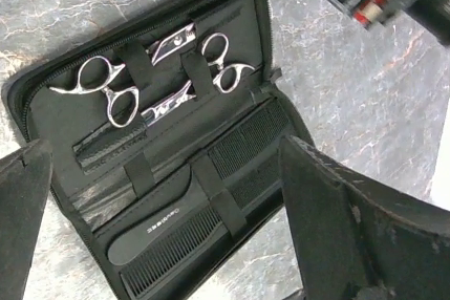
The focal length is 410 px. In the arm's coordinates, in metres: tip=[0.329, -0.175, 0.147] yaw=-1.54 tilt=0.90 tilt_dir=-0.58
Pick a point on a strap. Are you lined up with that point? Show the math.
Strap: pixel (222, 202)
Where the gripper would land if lowered vertically: (41, 96)
Error right in the picture ≈ 0.141 m
Error up in the picture ≈ -0.103 m
Picture right, in the arm's axes = (cos(yaw), sin(yaw)) = (cos(-1.54), sin(-1.54)) = (0.031, -1.000)
Picture up, in the arm's axes = (-sin(yaw), cos(yaw)) = (1.000, 0.031)
Move = error right * picture right + error up * picture up = 0.141 * (0.031, -1.000) + (-0.103) * (1.000, 0.031) = (-0.099, -0.144) m
New position = tip + move = (0.329, -0.175) + (-0.099, -0.144) = (0.230, -0.319) m
Distance to move = sqrt((-0.099)^2 + (-0.144)^2) = 0.175 m
Lined up (within 0.02 m)? 0.175 >= 0.02, so no
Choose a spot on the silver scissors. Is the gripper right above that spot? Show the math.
Silver scissors: pixel (183, 37)
Where the gripper would land if lowered vertically: (41, 96)
Error right in the picture ≈ 0.104 m
Error up in the picture ≈ 0.034 m
Picture right, in the arm's axes = (cos(yaw), sin(yaw)) = (cos(-1.54), sin(-1.54)) = (0.031, -1.000)
Picture up, in the arm's axes = (-sin(yaw), cos(yaw)) = (1.000, 0.031)
Move = error right * picture right + error up * picture up = 0.104 * (0.031, -1.000) + 0.034 * (1.000, 0.031) = (0.037, -0.103) m
New position = tip + move = (0.329, -0.175) + (0.037, -0.103) = (0.366, -0.278) m
Distance to move = sqrt(0.037^2 + (-0.103)^2) = 0.109 m
Lined up (within 0.02 m)? 0.109 >= 0.02, so no
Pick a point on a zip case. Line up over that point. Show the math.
Zip case: pixel (165, 119)
Where the gripper would land if lowered vertically: (41, 96)
Error right in the picture ≈ 0.092 m
Error up in the picture ≈ -0.027 m
Picture right, in the arm's axes = (cos(yaw), sin(yaw)) = (cos(-1.54), sin(-1.54)) = (0.031, -1.000)
Picture up, in the arm's axes = (-sin(yaw), cos(yaw)) = (1.000, 0.031)
Move = error right * picture right + error up * picture up = 0.092 * (0.031, -1.000) + (-0.027) * (1.000, 0.031) = (-0.024, -0.093) m
New position = tip + move = (0.329, -0.175) + (-0.024, -0.093) = (0.305, -0.268) m
Distance to move = sqrt((-0.024)^2 + (-0.093)^2) = 0.096 m
Lined up to begin with (within 0.02 m)? 0.096 >= 0.02, so no
